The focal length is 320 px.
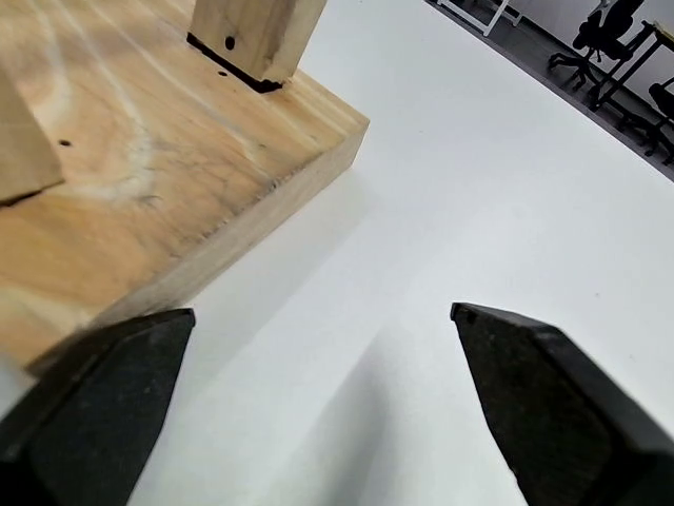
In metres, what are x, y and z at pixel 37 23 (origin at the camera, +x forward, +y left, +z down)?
(0.122, 0.117, -0.101)

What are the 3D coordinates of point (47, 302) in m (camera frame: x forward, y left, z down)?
(0.073, 0.065, 0.005)

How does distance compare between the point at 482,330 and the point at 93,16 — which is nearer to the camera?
the point at 482,330

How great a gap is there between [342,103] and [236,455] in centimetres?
16.1

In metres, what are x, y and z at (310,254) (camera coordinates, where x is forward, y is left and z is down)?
(0.131, 0.009, -0.010)

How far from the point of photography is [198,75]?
0.138m

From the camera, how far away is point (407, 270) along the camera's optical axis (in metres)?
0.145

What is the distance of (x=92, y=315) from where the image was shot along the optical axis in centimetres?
7.5

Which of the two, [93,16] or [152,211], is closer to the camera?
[152,211]

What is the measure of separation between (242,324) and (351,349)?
0.039 metres

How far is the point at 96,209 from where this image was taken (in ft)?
0.281

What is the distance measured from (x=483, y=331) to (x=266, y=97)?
0.134m

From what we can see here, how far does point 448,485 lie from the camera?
103 mm

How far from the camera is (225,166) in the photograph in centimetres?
11.1

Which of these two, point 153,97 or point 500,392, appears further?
point 153,97

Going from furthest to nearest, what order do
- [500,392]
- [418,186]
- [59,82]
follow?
[418,186] → [59,82] → [500,392]

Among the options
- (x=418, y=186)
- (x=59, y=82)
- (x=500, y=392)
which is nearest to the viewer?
(x=500, y=392)

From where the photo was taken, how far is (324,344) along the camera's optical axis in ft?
0.372

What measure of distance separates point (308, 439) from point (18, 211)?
98 millimetres

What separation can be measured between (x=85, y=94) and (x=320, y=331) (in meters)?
0.115

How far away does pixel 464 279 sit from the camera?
0.152 metres

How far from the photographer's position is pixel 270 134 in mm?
130

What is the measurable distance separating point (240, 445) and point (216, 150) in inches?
3.83
